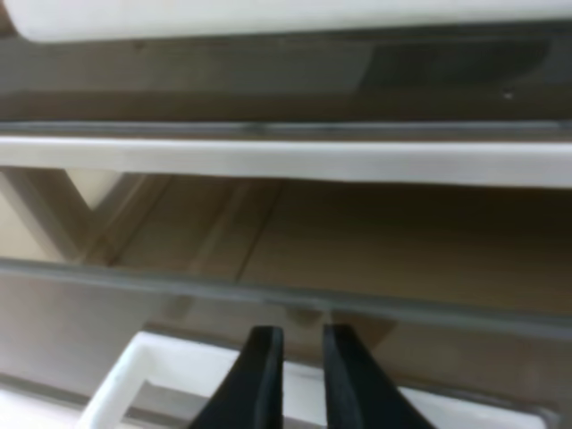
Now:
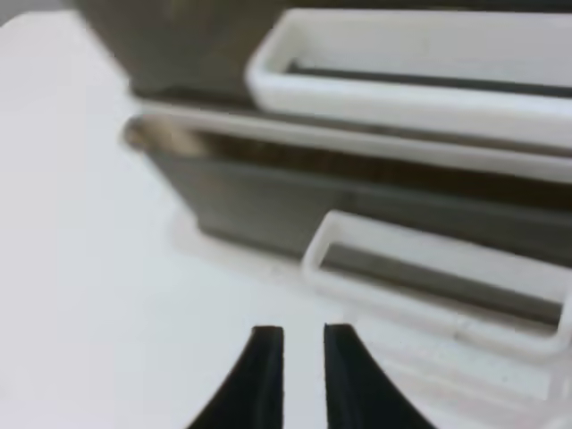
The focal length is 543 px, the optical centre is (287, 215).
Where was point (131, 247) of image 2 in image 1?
out of view
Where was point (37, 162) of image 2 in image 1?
out of view
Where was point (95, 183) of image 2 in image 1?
out of view
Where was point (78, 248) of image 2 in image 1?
out of view
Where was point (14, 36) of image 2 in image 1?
out of view
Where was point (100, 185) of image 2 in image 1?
out of view
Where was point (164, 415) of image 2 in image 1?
out of view
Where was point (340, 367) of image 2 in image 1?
on the gripper
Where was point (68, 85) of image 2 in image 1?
out of view
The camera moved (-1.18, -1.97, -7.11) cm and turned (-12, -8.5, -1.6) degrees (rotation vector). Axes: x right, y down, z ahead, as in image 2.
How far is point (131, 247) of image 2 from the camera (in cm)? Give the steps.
Match in image 1: out of view, so can't triangulate
Depth by eye ≈ 33.6 cm
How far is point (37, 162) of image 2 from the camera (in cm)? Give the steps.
Match in image 1: out of view, so can't triangulate
Depth by eye ≈ 40.9 cm
